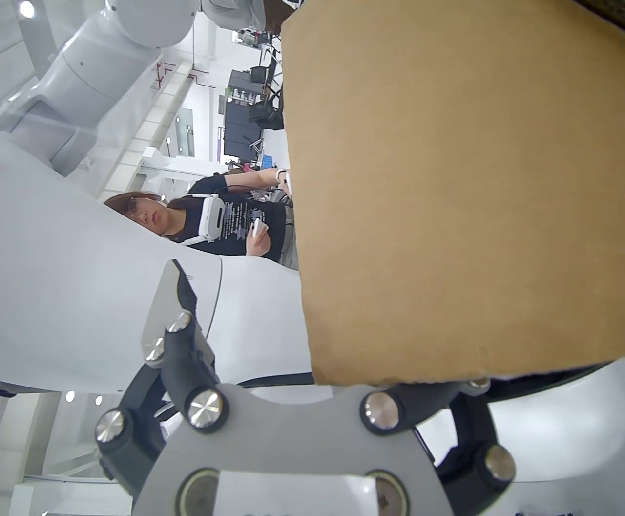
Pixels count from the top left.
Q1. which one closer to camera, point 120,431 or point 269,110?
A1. point 120,431

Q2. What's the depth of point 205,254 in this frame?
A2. 34.3 cm

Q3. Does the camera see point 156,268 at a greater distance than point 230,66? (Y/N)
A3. N

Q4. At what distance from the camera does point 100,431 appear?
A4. 6.0 cm

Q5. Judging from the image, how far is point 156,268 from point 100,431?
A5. 25.8 cm

